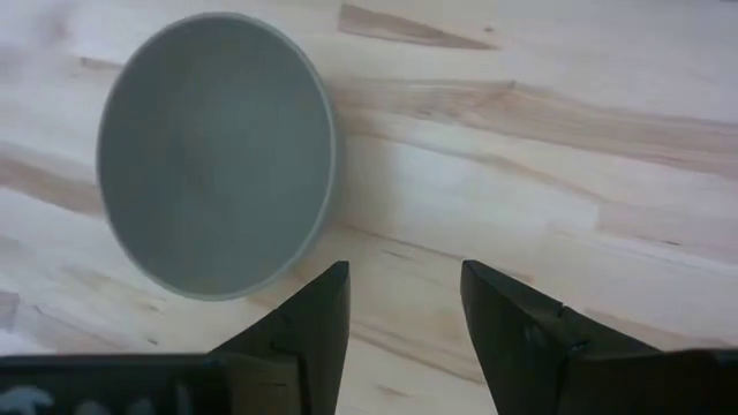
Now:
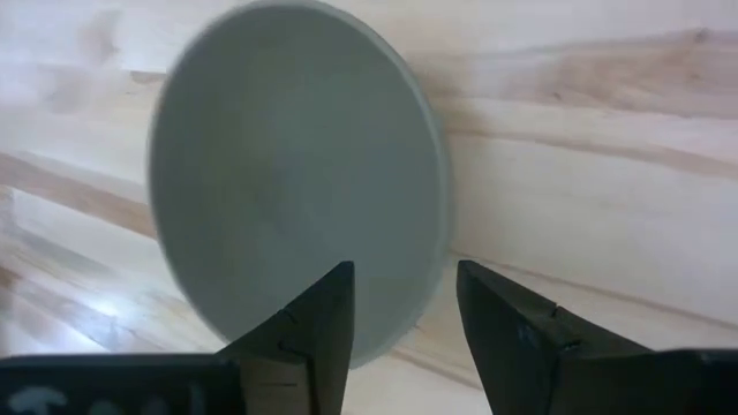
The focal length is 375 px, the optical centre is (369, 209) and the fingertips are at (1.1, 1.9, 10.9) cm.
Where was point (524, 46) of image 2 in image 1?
[408, 77]
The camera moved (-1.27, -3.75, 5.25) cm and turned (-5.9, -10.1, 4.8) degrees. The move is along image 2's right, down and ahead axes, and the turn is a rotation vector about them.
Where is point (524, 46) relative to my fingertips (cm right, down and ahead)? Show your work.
Match in image 1: (408, 77)
Lens distortion: small
With the camera's turn undone = (408, 77) rotated by (5.9, 10.1, -4.8) degrees = (466, 20)
Shift in x = 466 - 524 = -58 px
Pixels from centre = 466 - 369 = 97 px
Depth = (focal length · move right - pixels from centre · move ahead) / shift = (375 · (-1.27) - 97 · 5.25) / (-58) = (-476.25 - 509.25) / (-58) = -985.5 / (-58) = 17.0 cm
Right of the camera = (x - centre x) · depth / focal length = (524 - 369) · 17.0 / 375 = 7.0 cm
Down from the camera = (y - centre y) · depth / focal length = (46 - 209) · 17.0 / 375 = -7.4 cm
Offset = (right, down, depth) - fingertips = (7.0, -7.4, 17.0) - (1.1, 1.9, 10.9) = (5.9, -9.3, 6.1) cm
Would closing now pinch that exact spot? no
